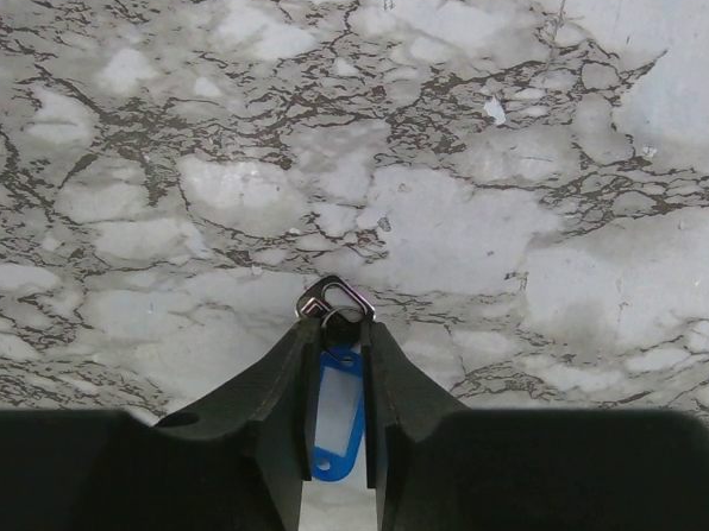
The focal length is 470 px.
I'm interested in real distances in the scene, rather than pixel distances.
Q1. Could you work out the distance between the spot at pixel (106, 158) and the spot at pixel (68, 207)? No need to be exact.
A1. They're about 2 centimeters apart.

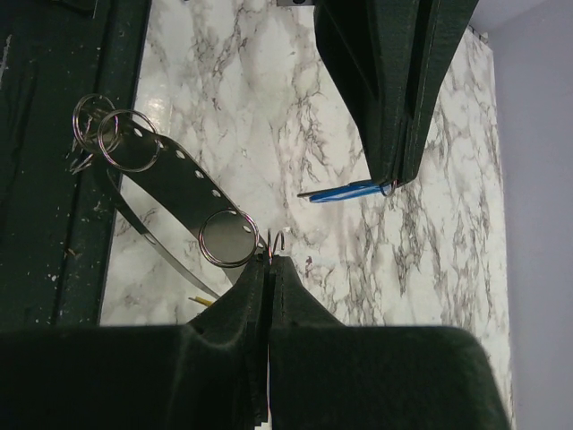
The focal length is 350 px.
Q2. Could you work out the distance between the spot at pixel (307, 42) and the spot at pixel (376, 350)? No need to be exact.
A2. They're about 48 centimeters apart.

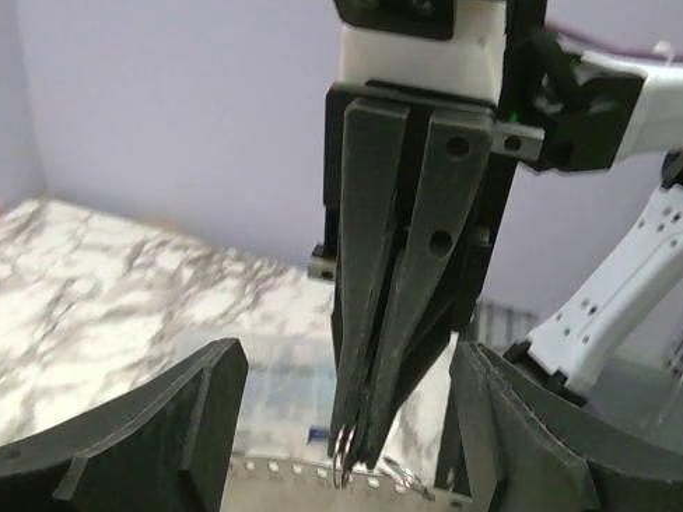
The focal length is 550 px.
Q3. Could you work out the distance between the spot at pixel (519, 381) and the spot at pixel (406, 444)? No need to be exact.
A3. They're about 51 centimeters apart.

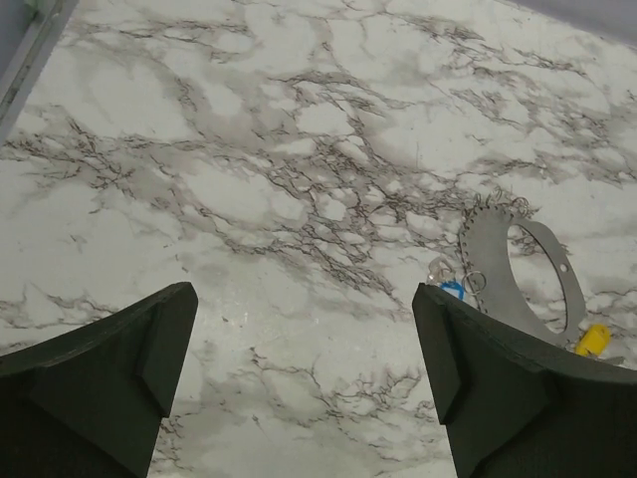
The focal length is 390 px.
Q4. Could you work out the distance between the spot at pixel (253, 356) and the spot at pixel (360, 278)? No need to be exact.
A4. They're about 12 centimeters apart.

